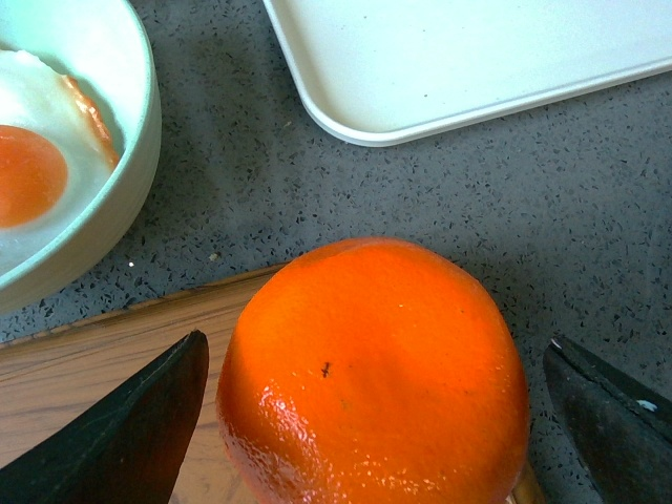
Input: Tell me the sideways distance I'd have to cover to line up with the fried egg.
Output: Left 10.5 cm
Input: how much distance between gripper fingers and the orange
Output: 2.4 cm
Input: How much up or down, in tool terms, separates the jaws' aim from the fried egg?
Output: Up 2.7 cm
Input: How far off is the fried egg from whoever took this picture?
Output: 14.7 cm
